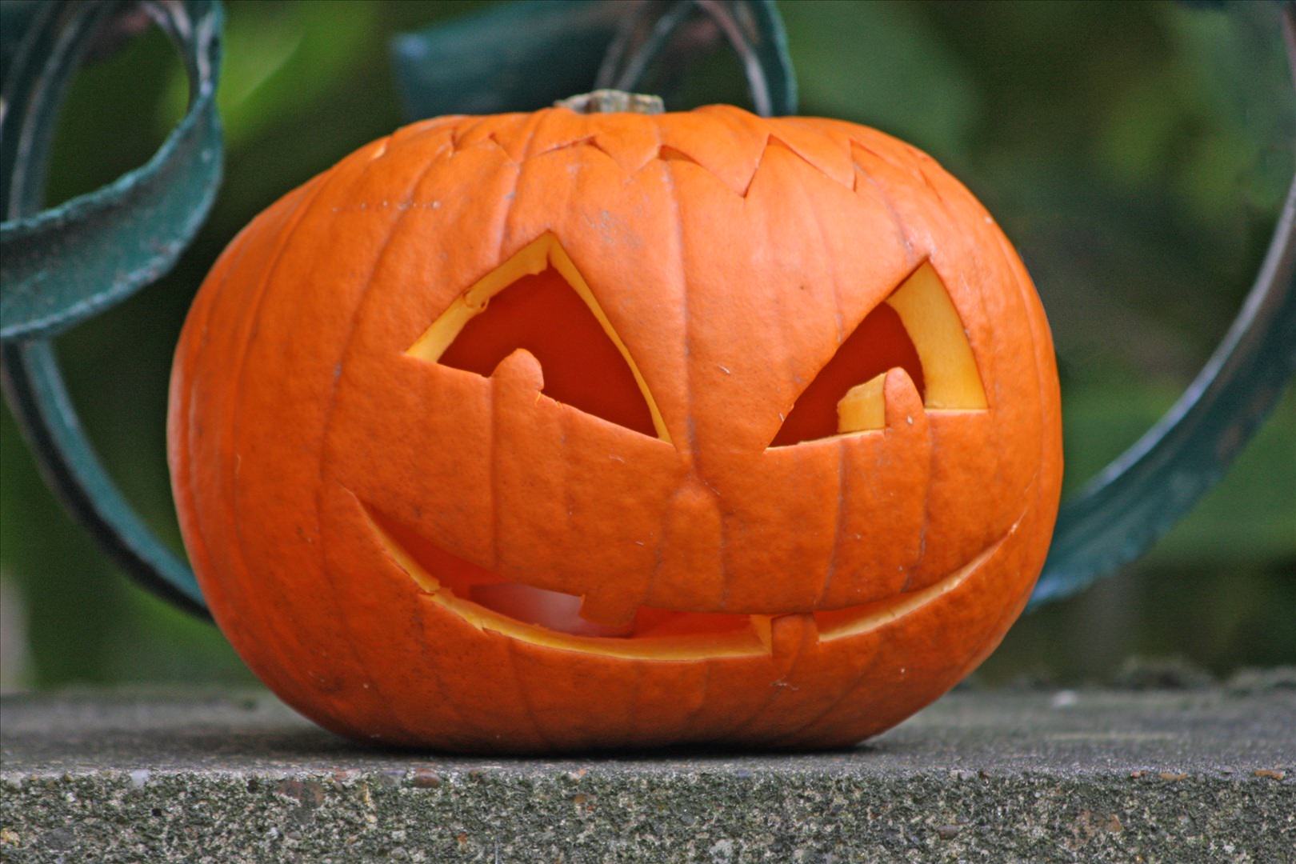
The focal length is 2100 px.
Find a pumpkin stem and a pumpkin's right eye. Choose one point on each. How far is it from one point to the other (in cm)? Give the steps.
Pumpkin stem: at (612, 102), depth: about 70.7 cm
Pumpkin's right eye: at (549, 333), depth: about 63.8 cm
Gap across the image: about 8.3 cm
Depth gap = 70.7 - 63.8 = 6.9 cm
Distance = sqrt(gap across the image^2 + depth gap^2) = sqrt(8.3^2 + 6.9^2) = 10.8 cm
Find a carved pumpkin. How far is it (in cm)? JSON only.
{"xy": [616, 437], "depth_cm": 61.1}
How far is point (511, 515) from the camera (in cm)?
61.4
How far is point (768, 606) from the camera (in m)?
0.626
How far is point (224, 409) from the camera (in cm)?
65.4
